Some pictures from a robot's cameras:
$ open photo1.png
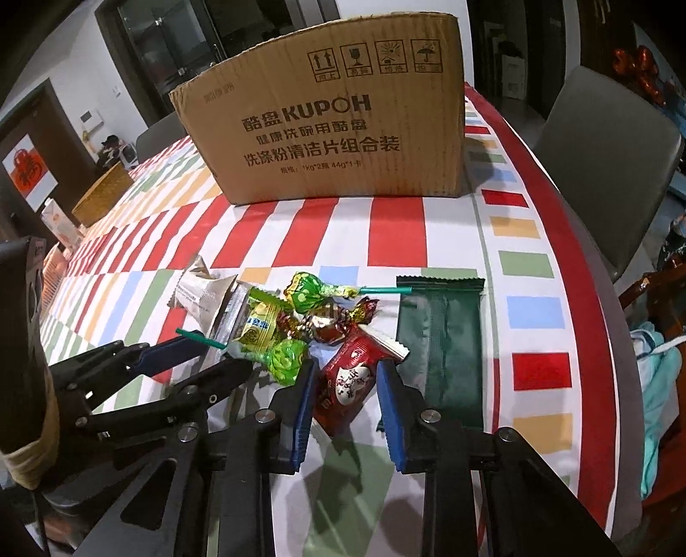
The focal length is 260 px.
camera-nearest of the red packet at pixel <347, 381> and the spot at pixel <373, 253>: The red packet at pixel <347, 381>
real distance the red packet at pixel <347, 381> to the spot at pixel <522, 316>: 10.9 cm
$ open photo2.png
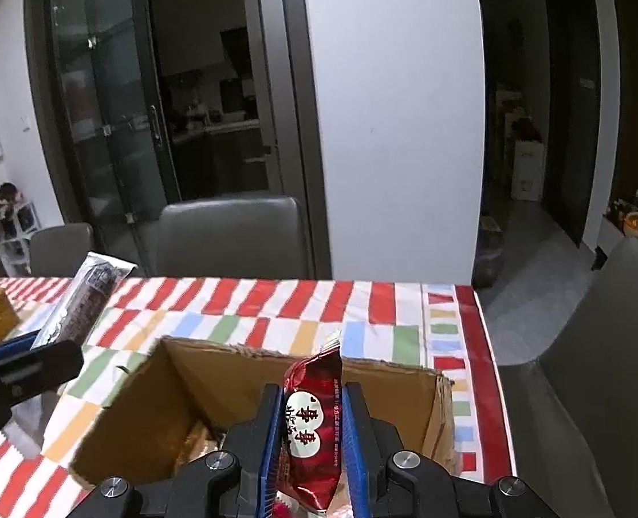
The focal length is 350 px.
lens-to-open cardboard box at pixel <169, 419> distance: 27.2 cm
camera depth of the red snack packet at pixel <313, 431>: 10.1 cm
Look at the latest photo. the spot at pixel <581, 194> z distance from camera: 212.0 cm
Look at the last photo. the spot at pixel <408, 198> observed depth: 128.2 cm
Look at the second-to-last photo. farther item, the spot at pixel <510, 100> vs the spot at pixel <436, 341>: The spot at pixel <510, 100>
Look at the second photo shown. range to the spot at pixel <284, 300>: 57.7 cm
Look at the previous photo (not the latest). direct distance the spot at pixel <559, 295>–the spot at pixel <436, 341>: 9.6 cm
